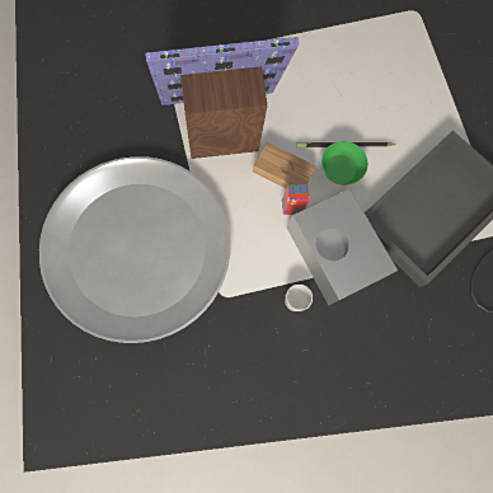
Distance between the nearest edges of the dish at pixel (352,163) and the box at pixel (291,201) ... 4.2 centimeters
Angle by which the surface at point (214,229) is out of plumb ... 66°
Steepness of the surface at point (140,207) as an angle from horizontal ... 0°
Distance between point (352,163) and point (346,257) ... 16.3 centimeters
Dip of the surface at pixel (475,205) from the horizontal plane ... 0°
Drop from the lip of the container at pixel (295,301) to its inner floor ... 2.4 centimeters
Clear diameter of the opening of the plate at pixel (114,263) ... 25.2 centimeters
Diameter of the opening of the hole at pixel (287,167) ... 1.8 centimeters
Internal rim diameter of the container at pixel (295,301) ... 3.2 centimeters
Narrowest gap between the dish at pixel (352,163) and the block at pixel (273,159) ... 0.7 centimeters
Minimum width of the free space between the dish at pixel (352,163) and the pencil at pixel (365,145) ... 1.0 centimeters
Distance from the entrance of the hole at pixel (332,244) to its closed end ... 1.9 centimeters
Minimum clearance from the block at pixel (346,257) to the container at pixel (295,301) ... 1.8 centimeters
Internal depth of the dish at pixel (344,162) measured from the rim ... 2.2 centimeters
